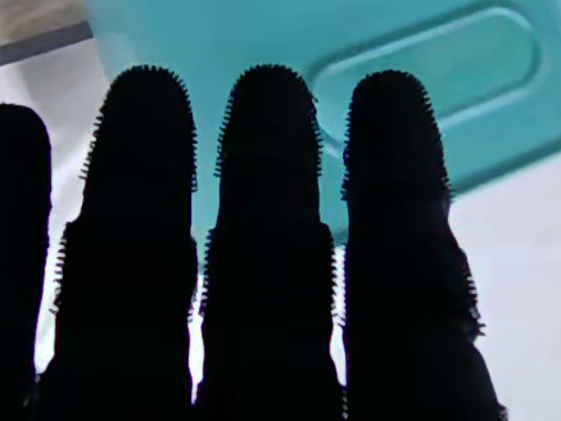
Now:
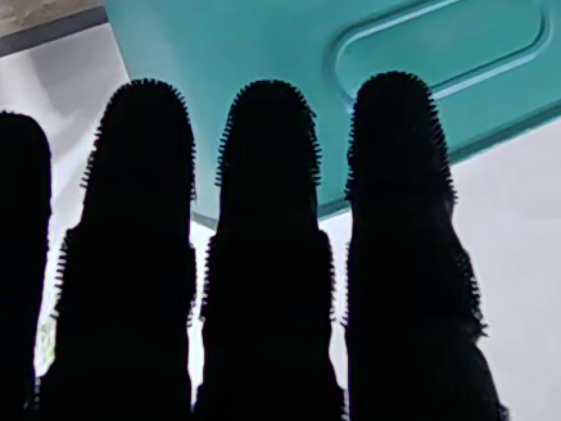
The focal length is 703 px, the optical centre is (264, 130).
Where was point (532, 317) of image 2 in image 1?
[531, 347]
